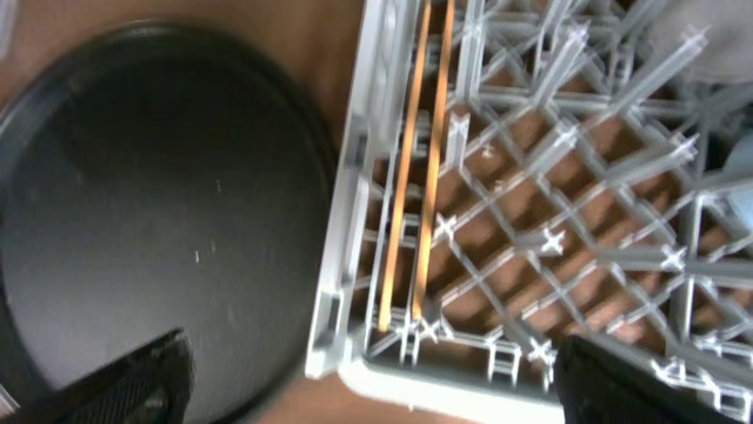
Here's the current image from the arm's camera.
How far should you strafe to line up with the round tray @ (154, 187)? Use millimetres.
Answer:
195 mm to the left or so.
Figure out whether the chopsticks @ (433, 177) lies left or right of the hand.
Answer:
The answer is right.
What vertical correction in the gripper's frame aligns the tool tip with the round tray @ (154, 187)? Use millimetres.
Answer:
The up/down move of the end effector in its own frame that lines it up with the round tray @ (154, 187) is 50 mm down.
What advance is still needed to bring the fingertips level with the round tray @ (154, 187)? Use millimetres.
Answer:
The round tray @ (154, 187) is 241 mm ahead.
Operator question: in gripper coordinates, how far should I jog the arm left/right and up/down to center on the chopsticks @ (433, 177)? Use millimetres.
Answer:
Move the gripper 42 mm to the right and 21 mm down.
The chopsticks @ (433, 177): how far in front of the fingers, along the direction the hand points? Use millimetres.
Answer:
Close to 188 mm.
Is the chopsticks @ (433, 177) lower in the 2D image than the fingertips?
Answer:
No.
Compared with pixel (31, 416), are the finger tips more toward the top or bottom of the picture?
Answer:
The finger tips are nearer the top of the picture than pixel (31, 416).
